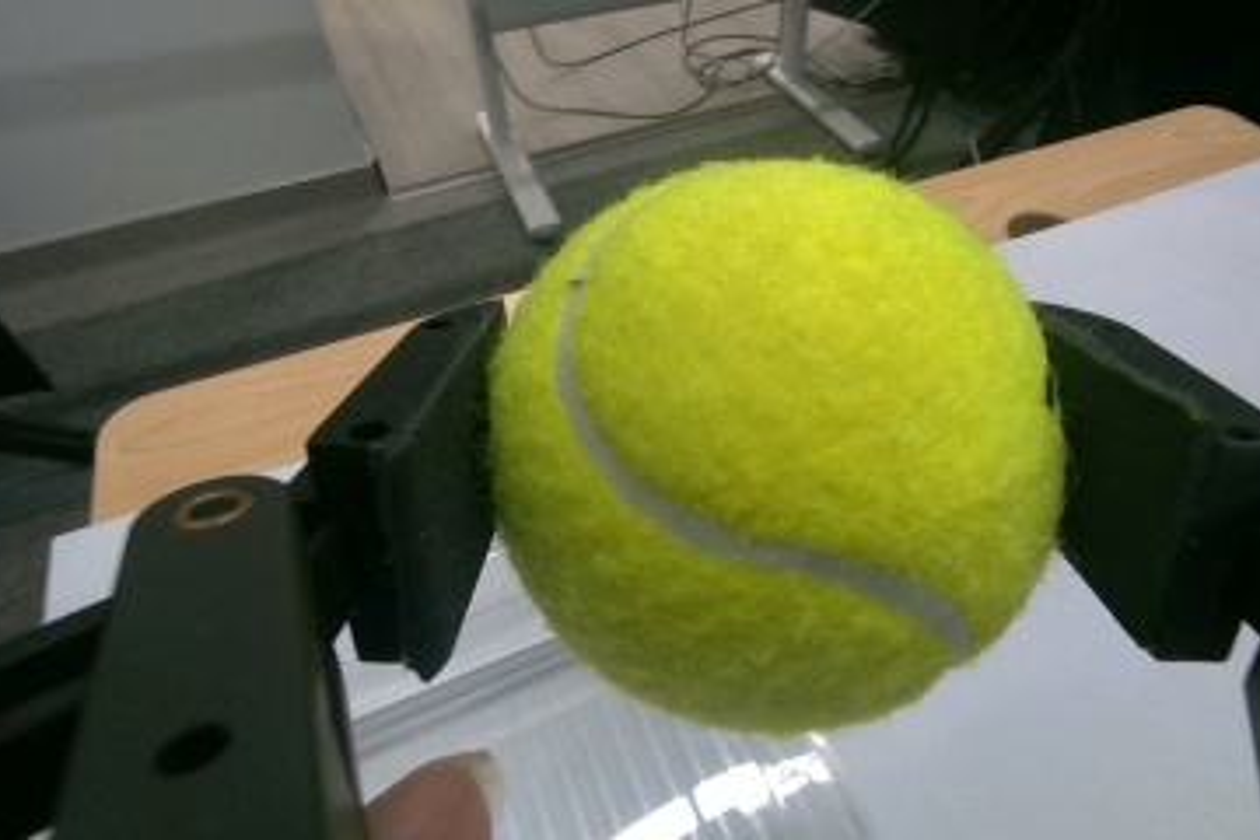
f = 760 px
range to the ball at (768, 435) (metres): 0.077
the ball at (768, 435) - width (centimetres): 6.9
